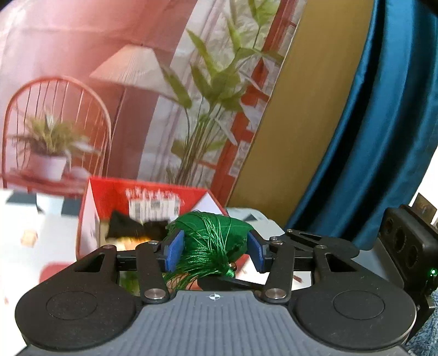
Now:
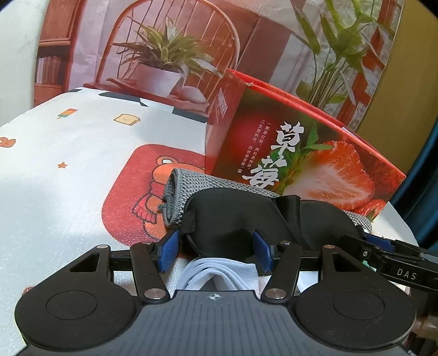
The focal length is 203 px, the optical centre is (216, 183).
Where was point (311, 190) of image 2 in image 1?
hidden
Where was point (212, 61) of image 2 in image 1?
[89, 142]
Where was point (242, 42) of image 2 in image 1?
[112, 118]
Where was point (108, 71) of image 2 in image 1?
[9, 162]
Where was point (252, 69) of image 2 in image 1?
[125, 141]
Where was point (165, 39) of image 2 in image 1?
[46, 128]
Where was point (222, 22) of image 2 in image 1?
[91, 101]
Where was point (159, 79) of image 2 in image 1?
[50, 165]
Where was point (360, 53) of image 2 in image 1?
[238, 93]
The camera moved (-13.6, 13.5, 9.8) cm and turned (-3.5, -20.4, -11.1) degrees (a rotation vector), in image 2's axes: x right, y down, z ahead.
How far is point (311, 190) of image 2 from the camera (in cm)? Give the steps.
In image 1: hidden, so can't triangulate
Estimated depth: about 22.5 cm
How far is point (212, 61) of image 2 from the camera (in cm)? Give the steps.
In image 1: (89, 142)
Lens distortion: too large to triangulate
Estimated depth: about 50.0 cm
